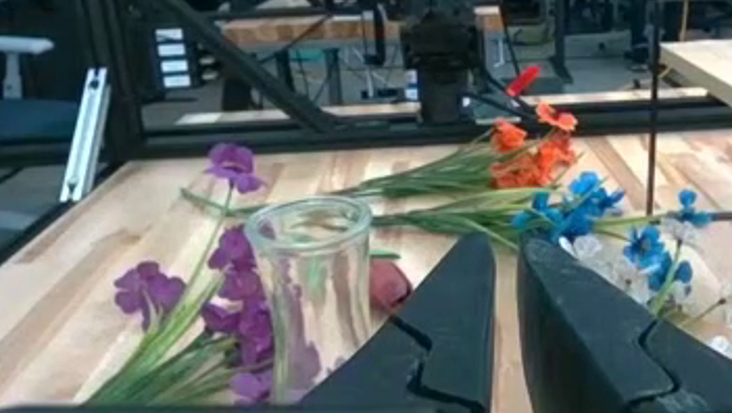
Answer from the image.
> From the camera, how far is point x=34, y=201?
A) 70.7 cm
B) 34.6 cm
A
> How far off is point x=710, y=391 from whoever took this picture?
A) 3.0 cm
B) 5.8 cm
B
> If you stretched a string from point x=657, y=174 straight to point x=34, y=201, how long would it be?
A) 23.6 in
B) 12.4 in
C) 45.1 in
A
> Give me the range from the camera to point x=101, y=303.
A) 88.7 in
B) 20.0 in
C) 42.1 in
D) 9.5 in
B
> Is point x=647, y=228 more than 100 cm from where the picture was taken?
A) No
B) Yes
A
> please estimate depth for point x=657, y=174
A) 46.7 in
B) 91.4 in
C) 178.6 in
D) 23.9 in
D
